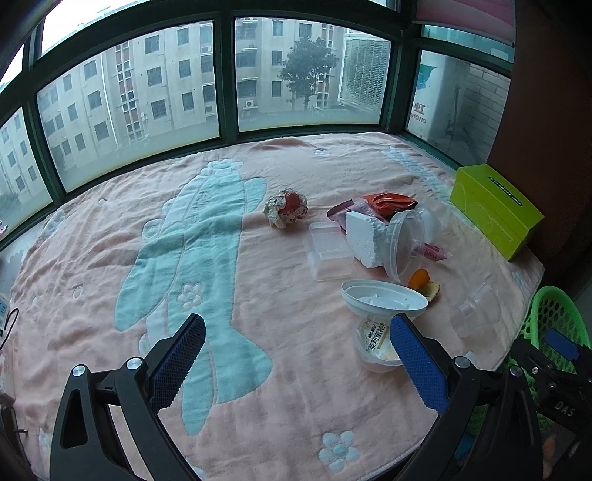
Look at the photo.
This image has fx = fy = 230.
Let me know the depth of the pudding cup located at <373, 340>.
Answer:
7.6 inches
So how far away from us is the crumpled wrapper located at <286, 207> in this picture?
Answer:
12.5 inches
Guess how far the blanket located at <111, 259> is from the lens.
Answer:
11.2 inches
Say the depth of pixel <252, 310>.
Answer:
9.7 inches
